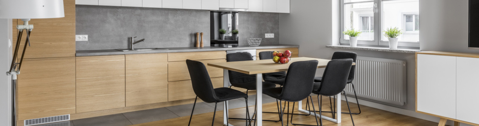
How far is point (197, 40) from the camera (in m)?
5.555
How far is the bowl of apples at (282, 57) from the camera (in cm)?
385.2
